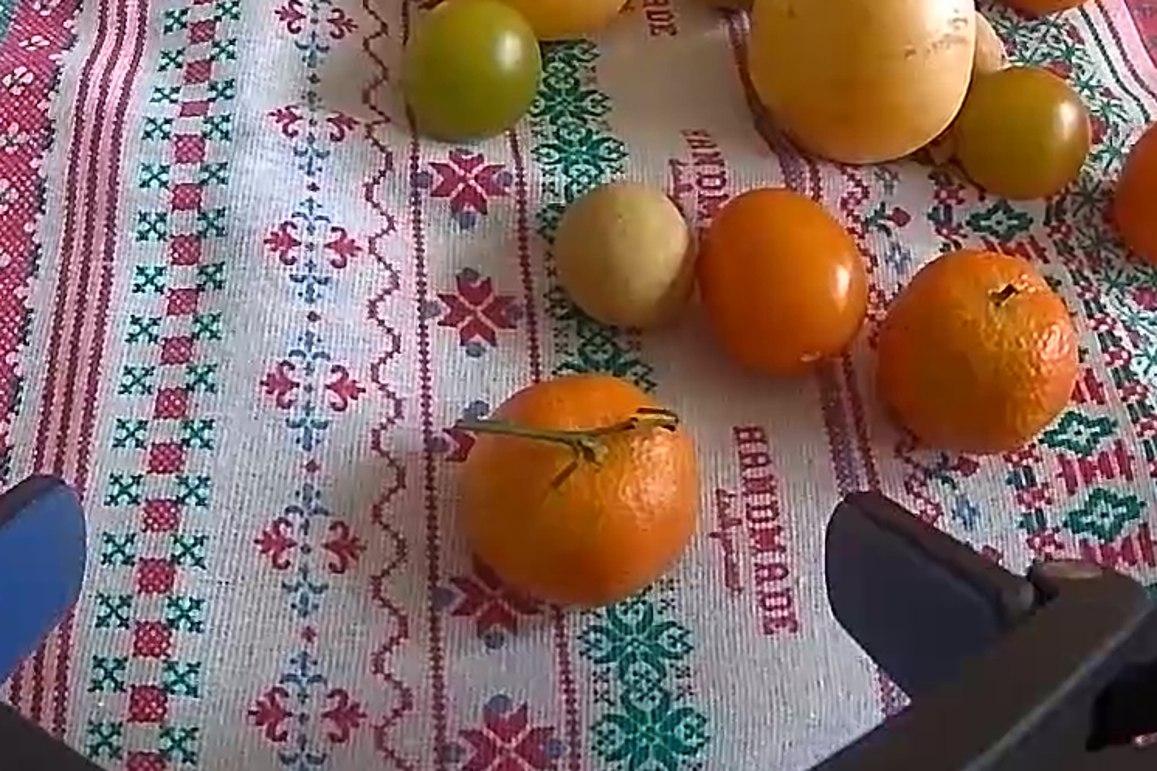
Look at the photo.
- Quick check: width of the orange tomato at column 779, row 269? (in centimeters)
- The real width of the orange tomato at column 779, row 269 is roughly 3.0cm.
- So how far away from us is the green tomato at column 469, row 59 in this picture? (in centimeters)
- Along the camera's viewing axis, the green tomato at column 469, row 59 is 22.5cm out.
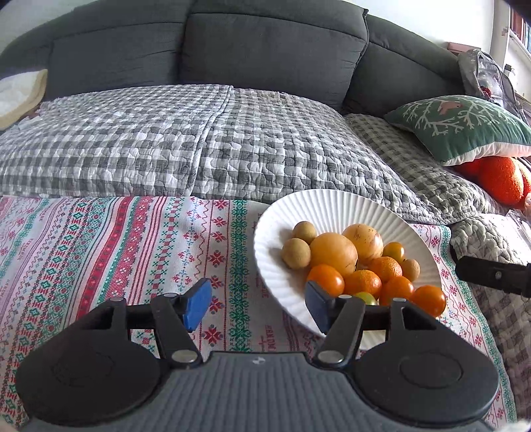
- So how far away from us is the tan round fruit at column 295, row 254 in this picture? (in centimeters)
- Along the camera's viewing axis, the tan round fruit at column 295, row 254 is 21.7cm out.
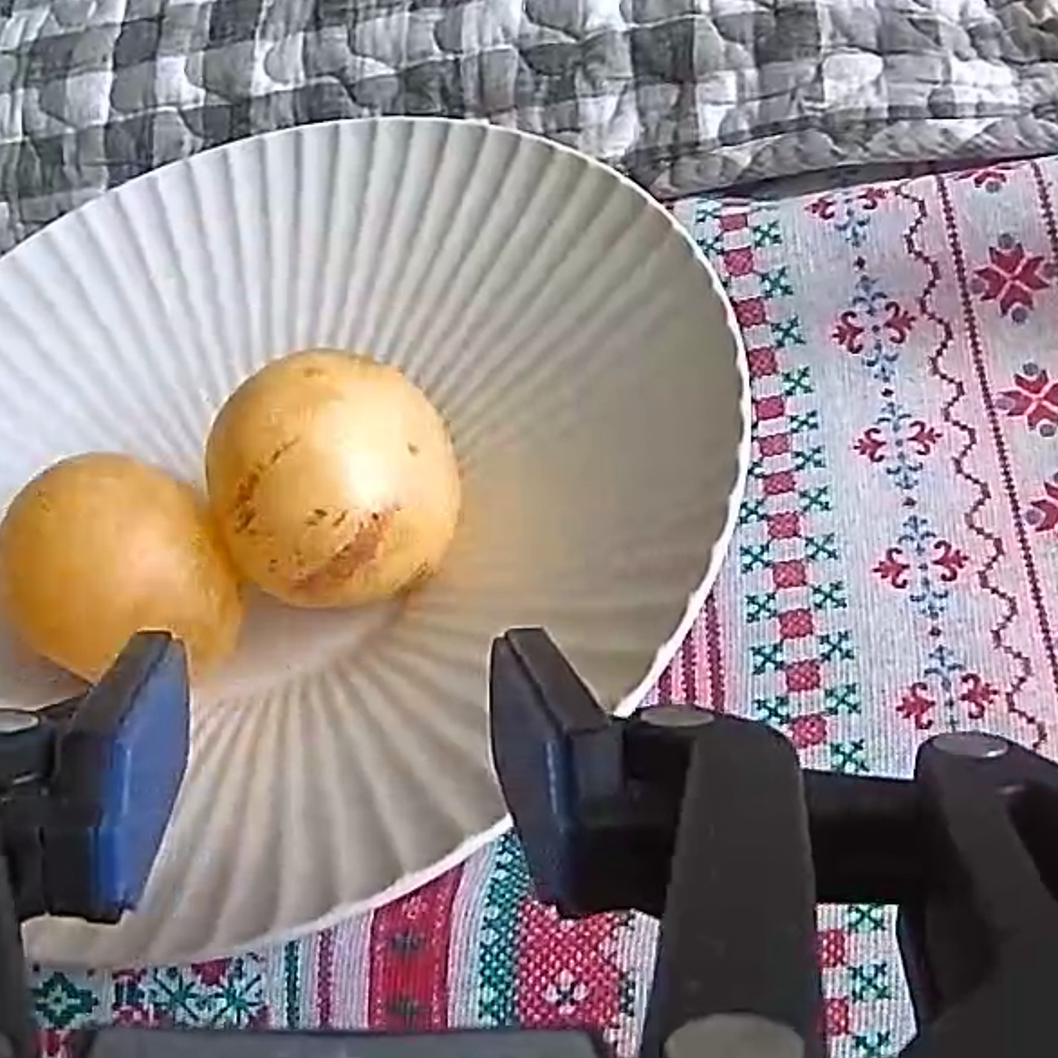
- So how far away from us is the patterned cloth at column 1013, row 511 in this picture? (in centimeters)
- Along the camera's viewing axis, the patterned cloth at column 1013, row 511 is 23.1cm out.
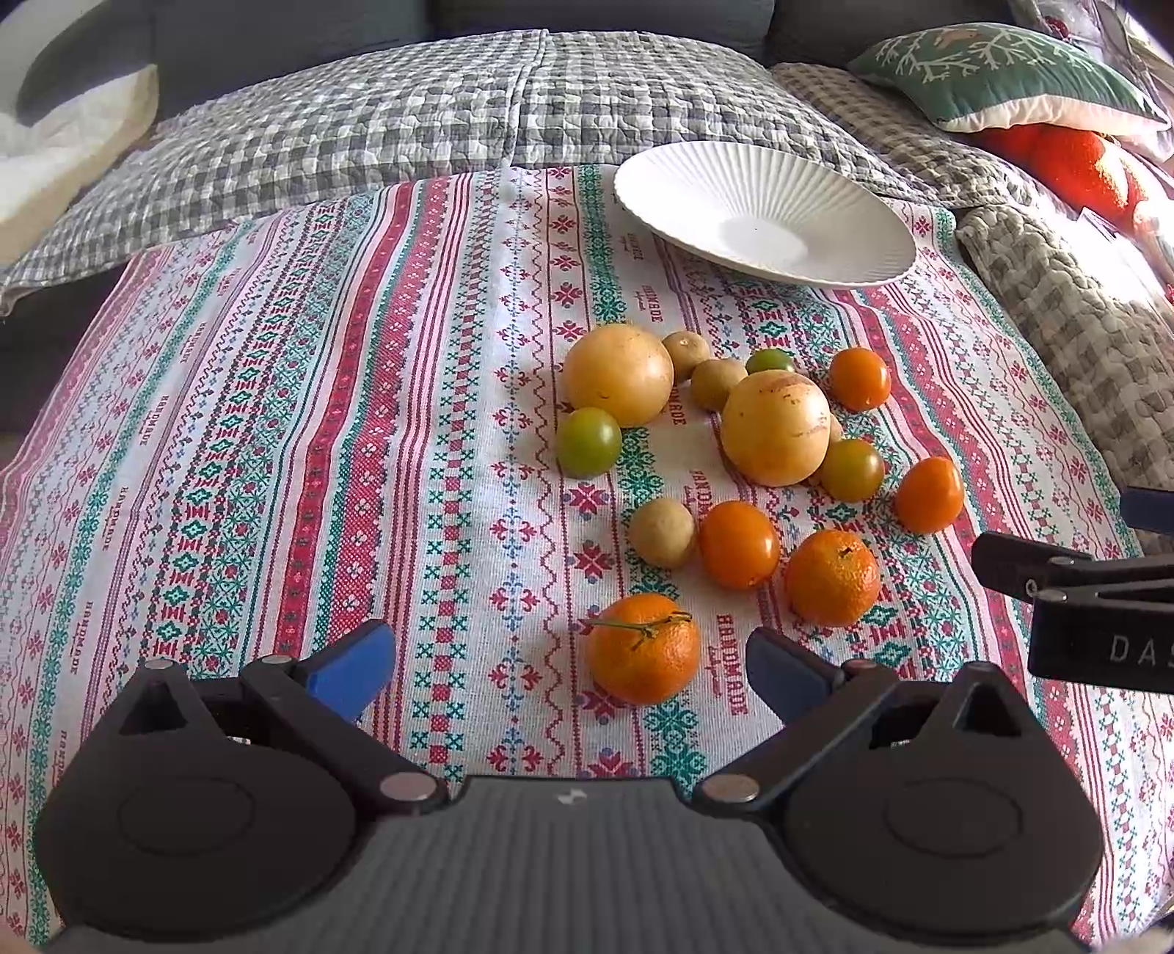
- So how far away from us is the white ribbed plate at column 768, row 213 in this picture? (in centimeters)
- Along the camera's viewing axis, the white ribbed plate at column 768, row 213 is 35.2cm out.
